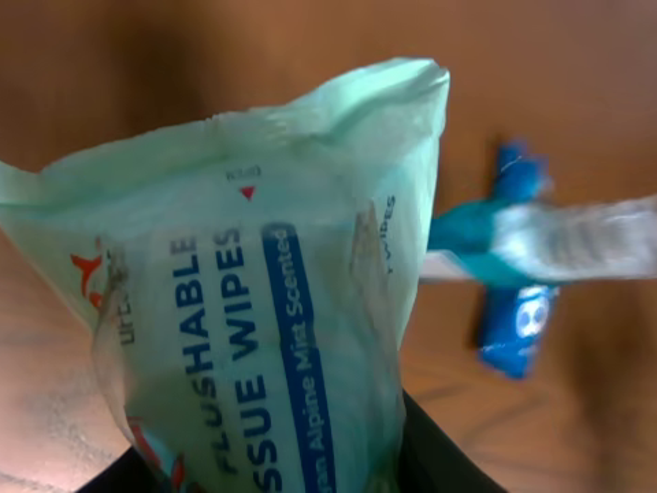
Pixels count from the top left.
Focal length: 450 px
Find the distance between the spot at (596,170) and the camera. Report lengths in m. Roughly 0.489 m.
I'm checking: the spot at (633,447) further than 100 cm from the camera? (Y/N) N
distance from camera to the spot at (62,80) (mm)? The spot at (62,80) sits about 222 mm away.
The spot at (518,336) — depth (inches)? Estimated at 14.1 in.
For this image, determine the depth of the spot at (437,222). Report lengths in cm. Roughly 24.6 cm from the viewpoint.
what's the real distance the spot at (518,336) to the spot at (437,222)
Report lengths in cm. About 16.5 cm apart.
